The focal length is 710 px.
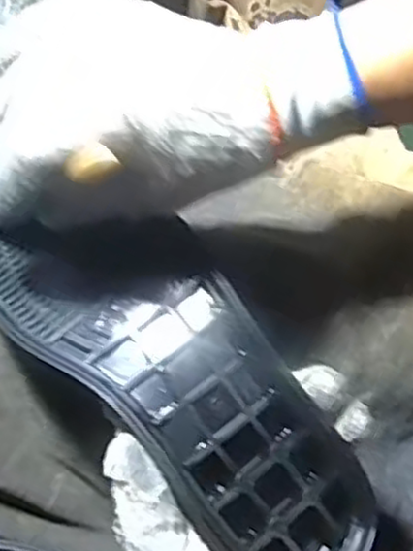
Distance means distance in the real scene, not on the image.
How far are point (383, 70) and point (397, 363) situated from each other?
0.578 feet

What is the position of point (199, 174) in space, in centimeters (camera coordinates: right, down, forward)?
(-0.3, -4.5, 31.0)

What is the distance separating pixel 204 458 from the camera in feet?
1.087

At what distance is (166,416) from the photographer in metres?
0.337

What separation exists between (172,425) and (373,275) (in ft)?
0.508

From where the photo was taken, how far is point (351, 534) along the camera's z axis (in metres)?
0.333

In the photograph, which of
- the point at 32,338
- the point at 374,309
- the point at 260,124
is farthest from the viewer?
the point at 374,309

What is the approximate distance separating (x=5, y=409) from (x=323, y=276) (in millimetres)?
200

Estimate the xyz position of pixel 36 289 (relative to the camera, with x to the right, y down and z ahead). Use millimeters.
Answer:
(-91, 6, 394)

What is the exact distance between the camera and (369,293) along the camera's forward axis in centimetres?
41.2

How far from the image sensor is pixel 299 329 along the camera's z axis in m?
0.408

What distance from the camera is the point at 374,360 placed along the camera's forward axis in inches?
15.98

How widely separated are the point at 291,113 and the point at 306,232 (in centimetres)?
14.2

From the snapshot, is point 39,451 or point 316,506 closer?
point 316,506

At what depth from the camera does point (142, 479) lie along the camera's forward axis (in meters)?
0.330

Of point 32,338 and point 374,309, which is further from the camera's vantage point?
point 374,309

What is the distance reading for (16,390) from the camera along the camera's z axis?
16.94 inches

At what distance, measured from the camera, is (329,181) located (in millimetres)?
474

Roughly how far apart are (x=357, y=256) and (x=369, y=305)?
0.104 ft

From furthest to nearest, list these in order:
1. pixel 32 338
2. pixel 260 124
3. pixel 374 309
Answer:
pixel 374 309 → pixel 32 338 → pixel 260 124

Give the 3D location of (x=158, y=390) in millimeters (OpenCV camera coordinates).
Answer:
(-22, 52, 341)

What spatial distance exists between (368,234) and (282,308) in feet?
0.240
